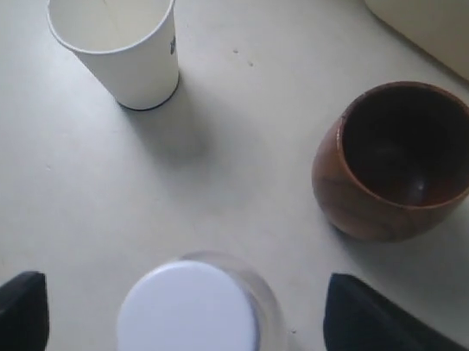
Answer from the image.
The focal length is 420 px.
- Does the end effector need a leftward or rightward shift to align with the wooden cup?
- It's right for the wooden cup.
- How far ahead, along the approach direction, is the wooden cup from the gripper fingers? No need to be exact.
- The wooden cup: 145mm.
